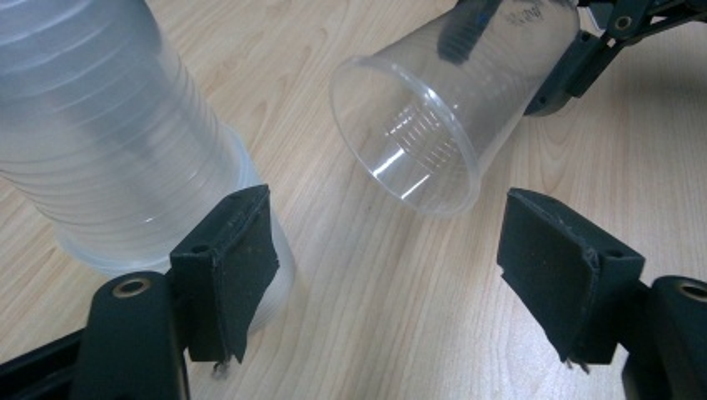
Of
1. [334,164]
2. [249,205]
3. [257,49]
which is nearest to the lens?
[249,205]

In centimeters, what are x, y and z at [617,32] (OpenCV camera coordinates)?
(9.9, -6.3, 13.5)

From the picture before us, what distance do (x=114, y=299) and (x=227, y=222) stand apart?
2.6 centimetres

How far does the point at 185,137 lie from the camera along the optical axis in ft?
0.353

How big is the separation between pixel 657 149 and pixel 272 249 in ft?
0.893

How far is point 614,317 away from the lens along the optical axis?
0.070 metres

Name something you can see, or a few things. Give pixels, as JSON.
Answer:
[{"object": "clear cup", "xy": [451, 92]}]

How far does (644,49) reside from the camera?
306mm

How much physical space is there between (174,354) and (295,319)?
0.146 metres

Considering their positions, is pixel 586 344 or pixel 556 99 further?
pixel 556 99

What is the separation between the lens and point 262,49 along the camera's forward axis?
34.5cm

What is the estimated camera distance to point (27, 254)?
229 mm

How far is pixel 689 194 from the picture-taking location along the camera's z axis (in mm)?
221

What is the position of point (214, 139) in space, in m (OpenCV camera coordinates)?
(-0.047, -0.021, 0.121)

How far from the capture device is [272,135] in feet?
0.906

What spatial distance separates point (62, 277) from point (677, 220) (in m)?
0.368

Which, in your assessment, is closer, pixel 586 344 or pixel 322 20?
pixel 586 344

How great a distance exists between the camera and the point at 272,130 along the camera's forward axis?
279mm
